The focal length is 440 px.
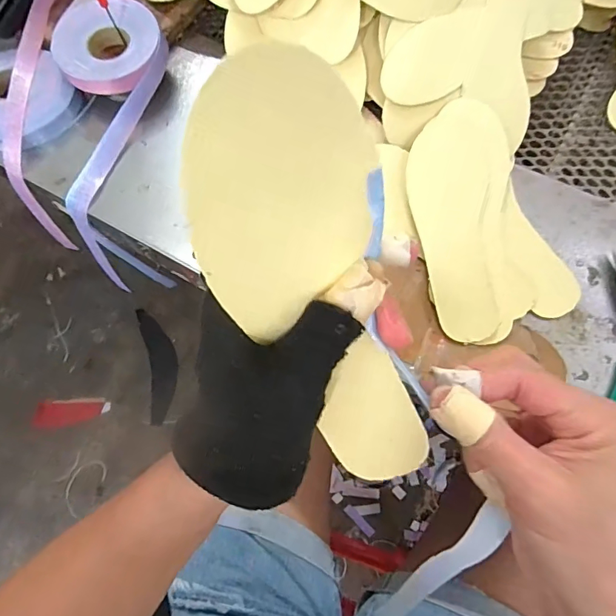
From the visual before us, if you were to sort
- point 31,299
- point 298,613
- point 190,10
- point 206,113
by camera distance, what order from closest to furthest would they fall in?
point 206,113 < point 298,613 < point 190,10 < point 31,299

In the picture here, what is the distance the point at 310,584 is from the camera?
1.393 ft

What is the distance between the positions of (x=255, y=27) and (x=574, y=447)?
435 millimetres

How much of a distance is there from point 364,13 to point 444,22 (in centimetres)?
7.5

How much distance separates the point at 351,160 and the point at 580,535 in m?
0.160

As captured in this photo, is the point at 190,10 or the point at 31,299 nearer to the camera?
the point at 190,10

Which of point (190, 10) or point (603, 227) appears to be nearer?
point (603, 227)

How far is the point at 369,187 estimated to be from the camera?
0.151 m

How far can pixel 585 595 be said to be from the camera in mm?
166

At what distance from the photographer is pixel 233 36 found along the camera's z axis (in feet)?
1.441

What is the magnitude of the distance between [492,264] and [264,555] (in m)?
0.329

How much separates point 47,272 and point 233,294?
3.944 ft

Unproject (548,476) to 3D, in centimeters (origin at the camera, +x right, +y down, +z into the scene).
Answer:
(9.3, 6.6, 17.3)

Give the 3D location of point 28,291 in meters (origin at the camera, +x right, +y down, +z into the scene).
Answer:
(-0.727, -0.043, 1.155)

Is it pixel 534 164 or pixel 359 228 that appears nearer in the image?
pixel 359 228

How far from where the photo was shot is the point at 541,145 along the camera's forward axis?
0.448 meters

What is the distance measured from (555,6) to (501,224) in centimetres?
25.8

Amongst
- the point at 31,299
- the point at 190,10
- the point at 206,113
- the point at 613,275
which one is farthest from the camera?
the point at 31,299

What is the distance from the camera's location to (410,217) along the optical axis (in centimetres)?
37.6

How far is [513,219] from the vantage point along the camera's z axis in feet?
1.206

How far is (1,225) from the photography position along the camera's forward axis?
1215 millimetres

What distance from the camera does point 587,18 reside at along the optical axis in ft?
1.690

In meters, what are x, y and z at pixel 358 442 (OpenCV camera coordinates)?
(0.025, 0.065, 0.216)
